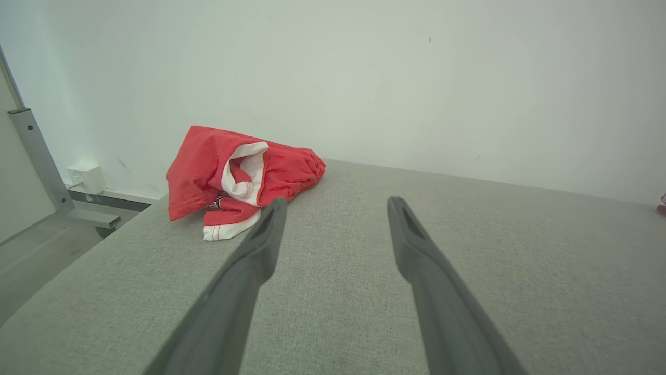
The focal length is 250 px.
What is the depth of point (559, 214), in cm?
37.6
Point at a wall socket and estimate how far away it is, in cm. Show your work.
Pixel: (86, 177)
Edges: (80, 161), (94, 194)
Size in pixels = sqrt((94 - 80)**2 + (194 - 161)**2) = 36 px
Physical size ~ 11.9 cm
Depth = focal length * physical size / size in pixels = 250 * 11.9 / 36 = 82.6 cm
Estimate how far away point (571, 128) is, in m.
0.577
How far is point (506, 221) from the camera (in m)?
0.343
